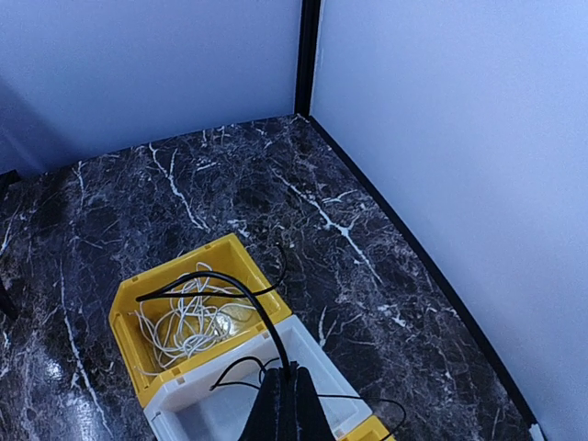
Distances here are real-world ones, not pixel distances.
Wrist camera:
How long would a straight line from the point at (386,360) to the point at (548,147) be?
about 302 millimetres

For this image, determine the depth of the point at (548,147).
about 239 millimetres

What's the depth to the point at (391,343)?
about 353 millimetres

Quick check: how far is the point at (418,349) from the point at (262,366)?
about 194 millimetres

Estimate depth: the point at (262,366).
about 305 millimetres

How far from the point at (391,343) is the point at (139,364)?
about 291 millimetres

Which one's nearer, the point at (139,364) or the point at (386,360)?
the point at (139,364)

